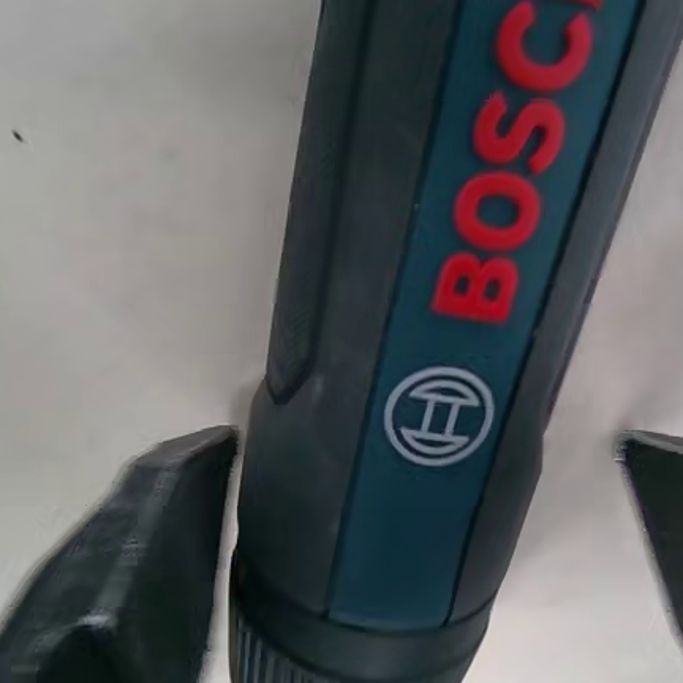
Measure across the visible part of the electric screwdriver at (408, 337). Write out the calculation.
Actual size: about 3.5 cm
Edge pixels: (277, 301), (560, 379)
Apparent size = sqrt((560 - 277)^2 + (379 - 301)^2) = 294 px
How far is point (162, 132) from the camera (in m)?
0.085
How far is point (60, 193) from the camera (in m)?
0.091
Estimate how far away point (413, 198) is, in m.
0.060
